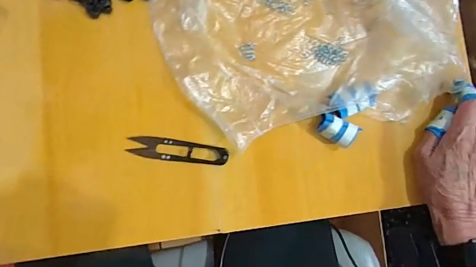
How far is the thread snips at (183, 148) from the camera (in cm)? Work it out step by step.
Edges: (126, 148), (228, 161)
Actual span ~ 10.6 cm
Span in the image = sqrt((228 - 126)**2 + (161 - 148)**2) = 103 px
Focal length ~ 350 px
Depth = focal length * actual span / span in the image = 350 * 10.6 / 103 = 36.0 cm
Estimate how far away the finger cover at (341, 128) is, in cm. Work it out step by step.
Edges: (320, 117), (356, 137)
Actual span ~ 4.4 cm
Span in the image = sqrt((356 - 320)**2 + (137 - 117)**2) = 41 px
Depth = focal length * actual span / span in the image = 350 * 4.4 / 41 = 37.6 cm
